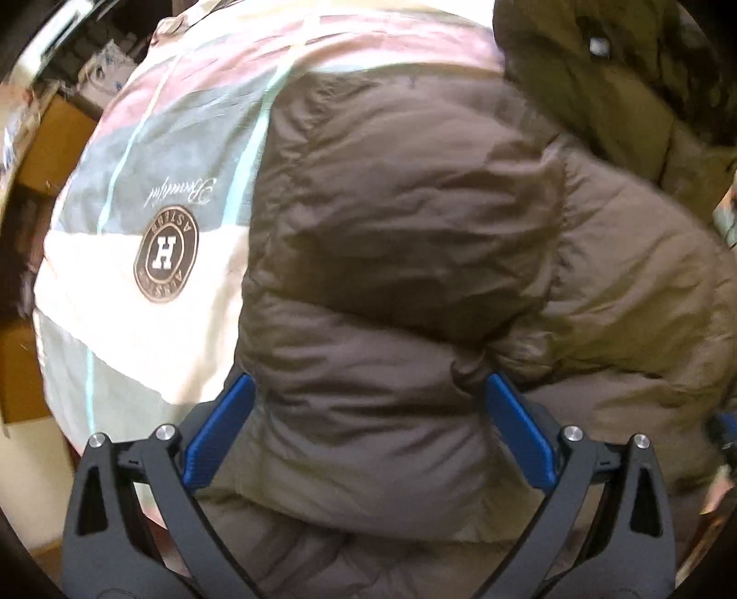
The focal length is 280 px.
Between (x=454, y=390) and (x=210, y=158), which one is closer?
(x=454, y=390)

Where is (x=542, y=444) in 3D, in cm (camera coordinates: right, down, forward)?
(5.0, 4.3, 6.2)

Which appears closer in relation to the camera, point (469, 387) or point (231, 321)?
point (469, 387)

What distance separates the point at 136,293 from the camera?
0.17 meters

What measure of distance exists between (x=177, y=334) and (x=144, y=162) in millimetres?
183

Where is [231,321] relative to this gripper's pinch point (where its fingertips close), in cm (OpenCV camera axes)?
(-8.2, -1.8, 2.5)

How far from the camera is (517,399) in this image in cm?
8.3

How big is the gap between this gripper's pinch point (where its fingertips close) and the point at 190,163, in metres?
0.20

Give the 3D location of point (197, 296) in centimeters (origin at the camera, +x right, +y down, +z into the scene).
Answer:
(-11.2, 0.2, 16.1)

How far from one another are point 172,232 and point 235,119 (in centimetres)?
9.8

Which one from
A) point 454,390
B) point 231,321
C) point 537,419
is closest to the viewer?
point 537,419

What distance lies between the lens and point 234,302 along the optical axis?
0.514 ft

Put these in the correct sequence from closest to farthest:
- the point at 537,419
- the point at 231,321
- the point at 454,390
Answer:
the point at 537,419 → the point at 454,390 → the point at 231,321

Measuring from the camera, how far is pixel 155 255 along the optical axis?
172 mm

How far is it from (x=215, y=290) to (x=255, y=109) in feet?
0.45

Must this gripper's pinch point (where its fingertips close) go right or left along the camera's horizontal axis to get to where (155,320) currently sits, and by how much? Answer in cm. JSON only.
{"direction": "left", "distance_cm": 15.8}

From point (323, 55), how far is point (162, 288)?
0.696 feet

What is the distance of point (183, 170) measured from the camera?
0.18 meters

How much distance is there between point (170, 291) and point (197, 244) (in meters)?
0.04

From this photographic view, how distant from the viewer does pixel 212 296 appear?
157 mm

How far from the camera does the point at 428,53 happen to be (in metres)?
0.15

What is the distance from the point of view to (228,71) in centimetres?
18.9

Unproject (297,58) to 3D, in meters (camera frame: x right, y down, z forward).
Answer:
(-0.056, -0.186, 0.160)

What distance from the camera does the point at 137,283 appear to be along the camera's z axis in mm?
172

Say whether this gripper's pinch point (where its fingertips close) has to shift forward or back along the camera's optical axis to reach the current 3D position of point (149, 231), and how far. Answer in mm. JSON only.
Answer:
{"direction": "forward", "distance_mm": 44}

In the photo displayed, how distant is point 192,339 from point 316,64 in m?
0.21
